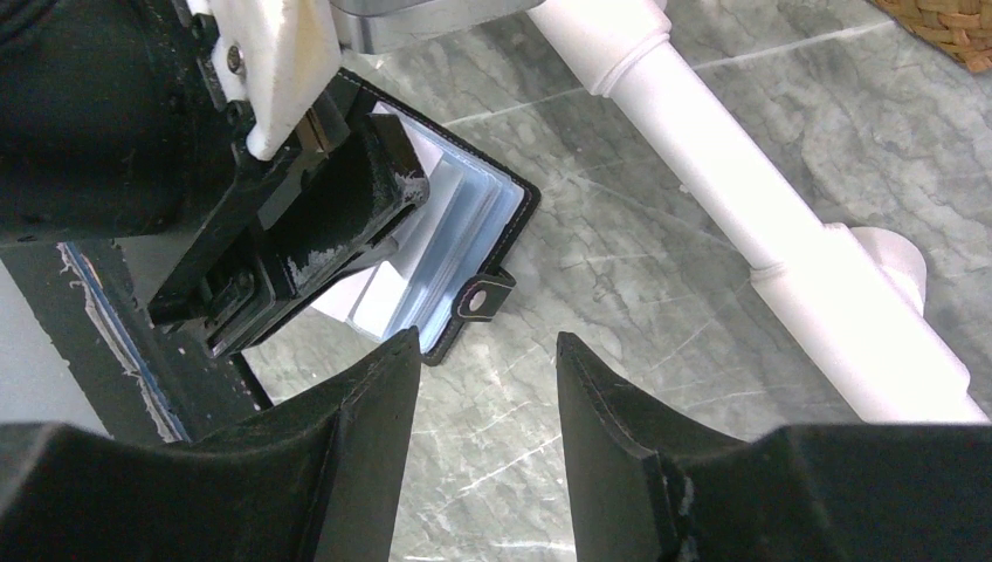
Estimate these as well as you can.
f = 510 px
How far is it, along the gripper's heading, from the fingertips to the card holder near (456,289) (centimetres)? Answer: 7.0
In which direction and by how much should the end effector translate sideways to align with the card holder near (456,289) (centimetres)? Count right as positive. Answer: -1.8
